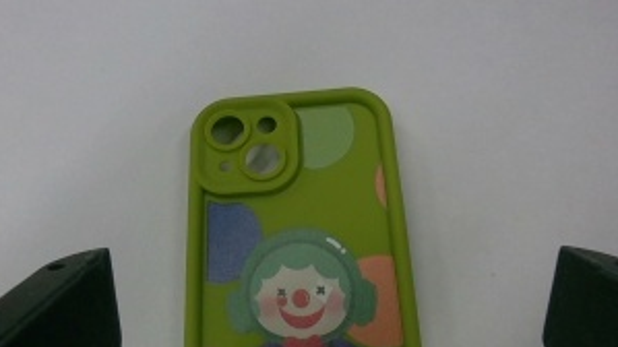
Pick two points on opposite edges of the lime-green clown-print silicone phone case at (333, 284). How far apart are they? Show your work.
True size ≈ 7.5 cm
Edges: (189, 284), (412, 284)
Apparent size = 412 - 189 = 223 px
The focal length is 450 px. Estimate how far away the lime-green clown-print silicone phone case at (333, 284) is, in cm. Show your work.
Depth = focal length * true size / apparent size = 450 * 7.5 / 223 = 15.1 cm
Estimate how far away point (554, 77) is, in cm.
18.6
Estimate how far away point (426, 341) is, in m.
0.155
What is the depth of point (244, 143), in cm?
16.8
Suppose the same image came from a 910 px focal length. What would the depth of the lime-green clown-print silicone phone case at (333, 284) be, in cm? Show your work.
Depth = focal length * true size / apparent size = 910 * 7.5 / 223 = 30.6 cm
